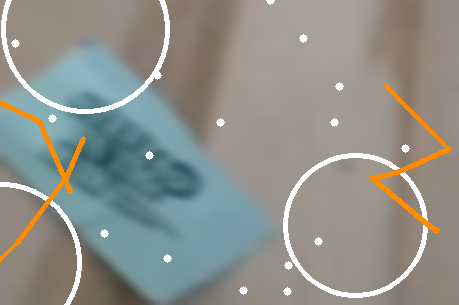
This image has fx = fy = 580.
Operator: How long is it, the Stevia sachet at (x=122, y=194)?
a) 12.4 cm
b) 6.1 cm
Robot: b)
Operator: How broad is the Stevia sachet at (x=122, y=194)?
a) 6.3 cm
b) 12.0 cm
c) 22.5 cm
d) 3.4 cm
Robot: d)
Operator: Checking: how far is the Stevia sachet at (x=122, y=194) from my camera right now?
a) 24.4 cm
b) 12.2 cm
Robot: b)
